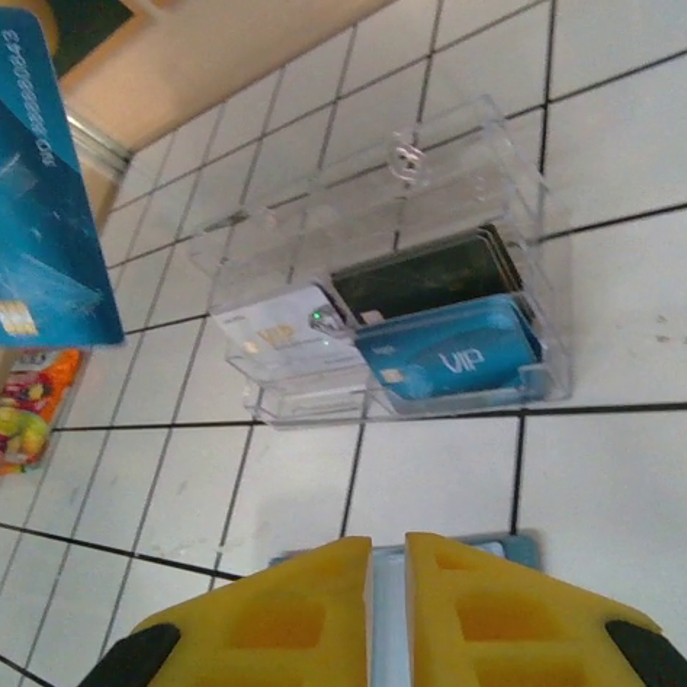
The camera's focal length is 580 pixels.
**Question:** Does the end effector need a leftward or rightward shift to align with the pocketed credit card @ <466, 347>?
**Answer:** right

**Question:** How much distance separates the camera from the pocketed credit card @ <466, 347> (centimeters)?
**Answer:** 26.8 cm

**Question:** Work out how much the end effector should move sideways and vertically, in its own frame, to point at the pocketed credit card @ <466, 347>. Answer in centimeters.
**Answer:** 4.1 cm to the right and 4.5 cm down

